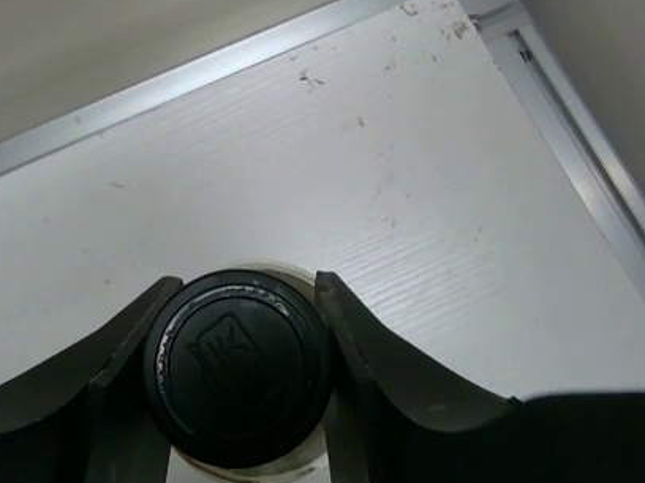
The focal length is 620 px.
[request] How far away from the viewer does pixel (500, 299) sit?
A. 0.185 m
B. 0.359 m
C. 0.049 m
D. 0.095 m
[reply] B
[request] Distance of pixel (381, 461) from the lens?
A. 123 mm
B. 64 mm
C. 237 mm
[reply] B
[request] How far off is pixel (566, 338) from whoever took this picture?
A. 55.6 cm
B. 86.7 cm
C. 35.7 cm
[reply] C
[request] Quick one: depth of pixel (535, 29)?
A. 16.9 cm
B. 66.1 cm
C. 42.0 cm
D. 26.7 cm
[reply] C
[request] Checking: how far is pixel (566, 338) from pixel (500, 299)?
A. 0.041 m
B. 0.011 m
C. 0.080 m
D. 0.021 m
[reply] A
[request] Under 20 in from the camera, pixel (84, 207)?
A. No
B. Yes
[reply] B
